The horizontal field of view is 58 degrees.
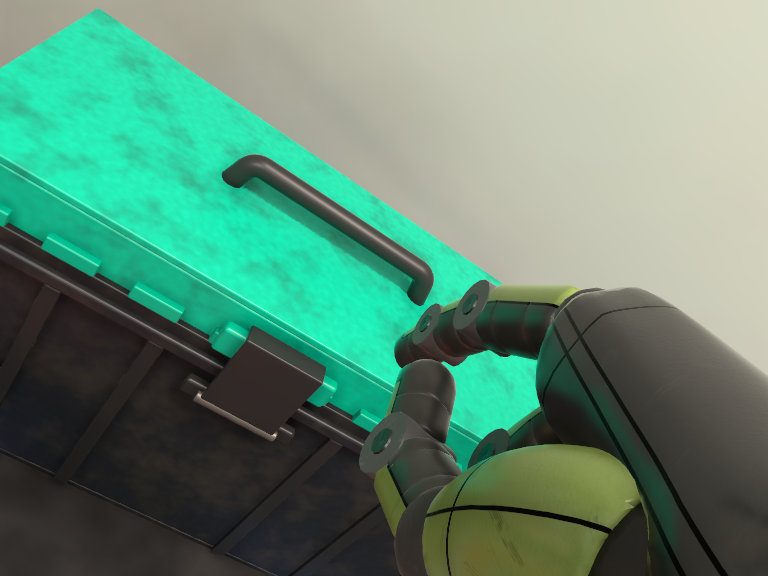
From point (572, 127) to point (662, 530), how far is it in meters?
0.49

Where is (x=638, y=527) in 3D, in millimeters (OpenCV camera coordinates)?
(33, 31, 90)

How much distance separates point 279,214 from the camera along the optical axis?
14.16 inches

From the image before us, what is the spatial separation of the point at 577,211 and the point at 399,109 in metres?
0.17

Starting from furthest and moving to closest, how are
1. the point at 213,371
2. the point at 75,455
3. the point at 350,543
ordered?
the point at 350,543
the point at 75,455
the point at 213,371

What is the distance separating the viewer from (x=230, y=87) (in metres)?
0.66

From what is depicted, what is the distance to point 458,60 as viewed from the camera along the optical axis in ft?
1.82

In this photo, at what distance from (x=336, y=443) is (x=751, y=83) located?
1.245 ft

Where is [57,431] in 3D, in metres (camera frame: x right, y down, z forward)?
(-0.172, 0.075, 0.361)

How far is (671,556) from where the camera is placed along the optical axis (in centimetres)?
8.0

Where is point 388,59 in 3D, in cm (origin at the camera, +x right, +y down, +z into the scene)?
(0.4, -19.3, 58.1)

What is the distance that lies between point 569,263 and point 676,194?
99 millimetres

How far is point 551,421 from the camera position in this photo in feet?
0.41

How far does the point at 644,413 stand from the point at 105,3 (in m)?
0.73

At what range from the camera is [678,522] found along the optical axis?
8.2 cm

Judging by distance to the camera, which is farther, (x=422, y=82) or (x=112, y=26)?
(x=422, y=82)

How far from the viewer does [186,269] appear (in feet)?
0.96

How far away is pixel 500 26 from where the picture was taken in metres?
0.53

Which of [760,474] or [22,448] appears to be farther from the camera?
[22,448]

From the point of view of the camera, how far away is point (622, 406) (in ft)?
0.34

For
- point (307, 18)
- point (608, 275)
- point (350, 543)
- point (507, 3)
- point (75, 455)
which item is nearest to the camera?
point (75, 455)

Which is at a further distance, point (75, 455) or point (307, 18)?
point (307, 18)

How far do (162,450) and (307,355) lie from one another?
10.8 centimetres
